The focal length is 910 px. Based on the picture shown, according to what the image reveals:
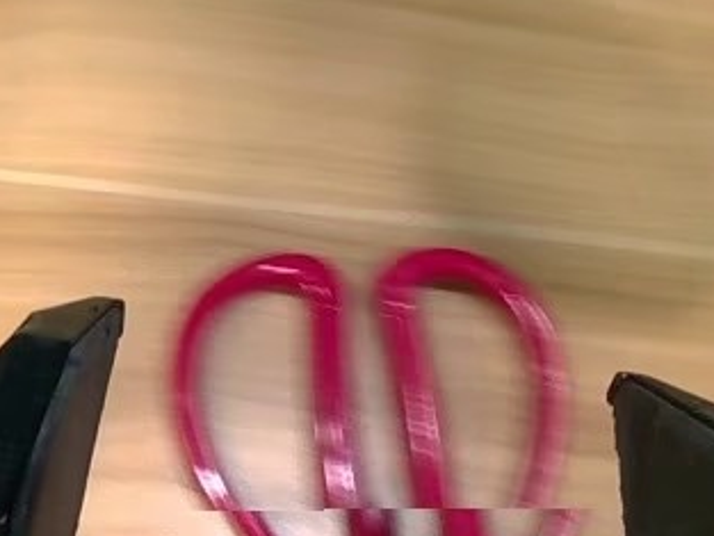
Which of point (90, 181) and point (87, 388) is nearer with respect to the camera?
point (87, 388)

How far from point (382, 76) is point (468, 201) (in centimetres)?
4.2

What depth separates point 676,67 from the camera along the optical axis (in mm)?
260

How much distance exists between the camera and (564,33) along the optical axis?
10.22 inches

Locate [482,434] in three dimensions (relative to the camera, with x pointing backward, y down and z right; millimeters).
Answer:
(-208, 39, 28)

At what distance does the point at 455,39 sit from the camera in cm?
25.2

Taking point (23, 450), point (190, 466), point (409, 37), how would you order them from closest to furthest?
1. point (23, 450)
2. point (190, 466)
3. point (409, 37)

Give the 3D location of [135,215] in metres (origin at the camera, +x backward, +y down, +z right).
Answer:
(-0.217, -0.013, -0.054)

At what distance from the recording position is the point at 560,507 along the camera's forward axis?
20.4 cm

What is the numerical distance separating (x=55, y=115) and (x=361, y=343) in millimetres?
96

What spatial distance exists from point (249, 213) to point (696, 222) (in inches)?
4.60

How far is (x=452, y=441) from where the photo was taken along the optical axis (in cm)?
20.6

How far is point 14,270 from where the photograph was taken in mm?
207

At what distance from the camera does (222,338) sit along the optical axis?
20.7 centimetres

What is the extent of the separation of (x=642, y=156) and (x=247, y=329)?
0.12 meters

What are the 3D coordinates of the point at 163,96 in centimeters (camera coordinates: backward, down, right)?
(-23.2, -4.4, -5.0)

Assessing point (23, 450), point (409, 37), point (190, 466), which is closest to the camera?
point (23, 450)

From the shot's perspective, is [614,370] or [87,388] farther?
[614,370]

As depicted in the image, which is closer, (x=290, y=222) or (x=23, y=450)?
(x=23, y=450)

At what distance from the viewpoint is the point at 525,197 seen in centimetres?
23.6

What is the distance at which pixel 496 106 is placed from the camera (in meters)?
0.25

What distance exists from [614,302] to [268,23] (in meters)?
0.12
